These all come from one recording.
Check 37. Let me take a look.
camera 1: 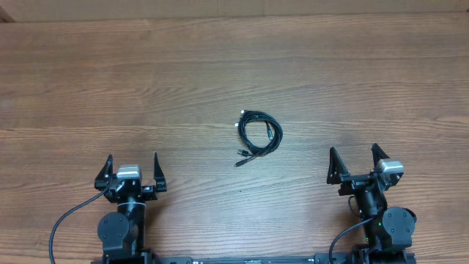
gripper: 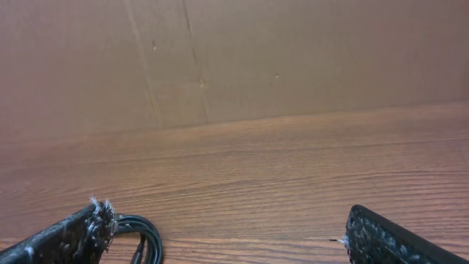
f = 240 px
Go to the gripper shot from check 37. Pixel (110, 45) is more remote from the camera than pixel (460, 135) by 18.0 cm.
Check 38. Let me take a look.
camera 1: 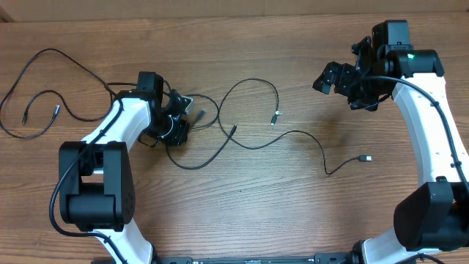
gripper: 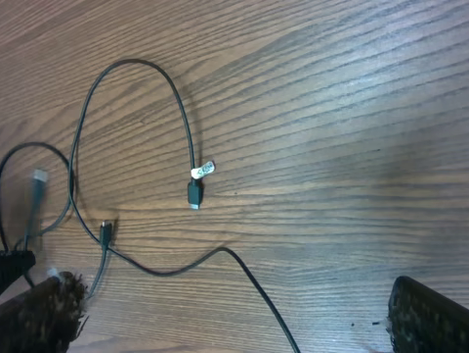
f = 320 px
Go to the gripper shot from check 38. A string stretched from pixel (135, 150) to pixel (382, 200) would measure 23.7 cm.
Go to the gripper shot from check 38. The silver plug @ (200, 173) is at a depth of 29.7 cm.
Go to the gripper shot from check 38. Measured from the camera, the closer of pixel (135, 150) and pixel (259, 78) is pixel (259, 78).
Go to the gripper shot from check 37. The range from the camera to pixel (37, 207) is 43.8 cm.
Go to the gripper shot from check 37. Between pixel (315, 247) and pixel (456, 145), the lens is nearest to pixel (315, 247).
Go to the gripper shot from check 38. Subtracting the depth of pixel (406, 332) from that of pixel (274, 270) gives 20.2 cm.
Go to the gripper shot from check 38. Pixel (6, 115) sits 40.4 cm from the camera.
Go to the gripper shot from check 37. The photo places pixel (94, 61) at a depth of 62.7 cm.
